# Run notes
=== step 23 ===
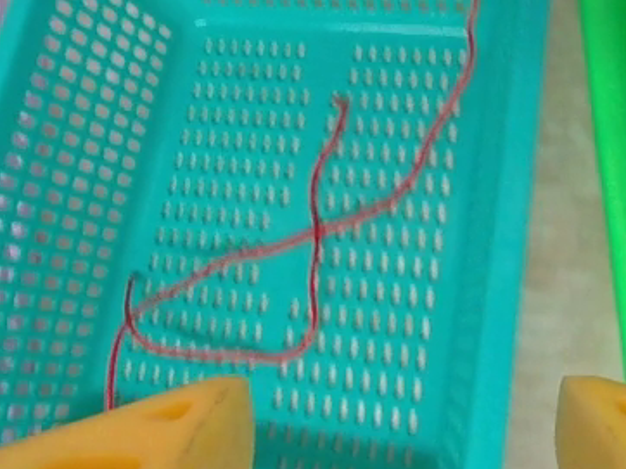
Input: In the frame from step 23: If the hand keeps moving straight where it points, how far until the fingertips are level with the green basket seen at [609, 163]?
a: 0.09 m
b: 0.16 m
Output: b
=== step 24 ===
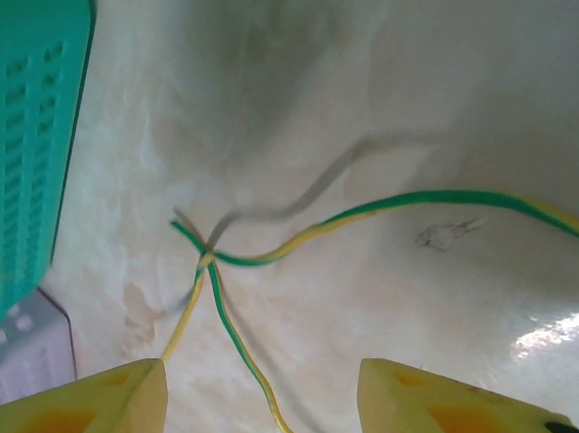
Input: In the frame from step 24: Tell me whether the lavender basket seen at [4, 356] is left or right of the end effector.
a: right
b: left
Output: b
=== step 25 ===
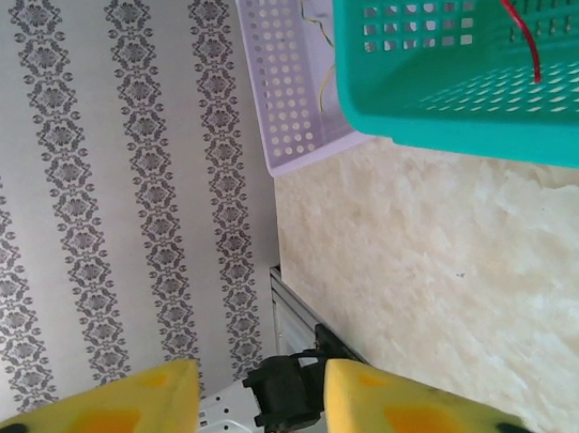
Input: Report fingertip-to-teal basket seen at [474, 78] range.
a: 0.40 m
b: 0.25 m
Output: b
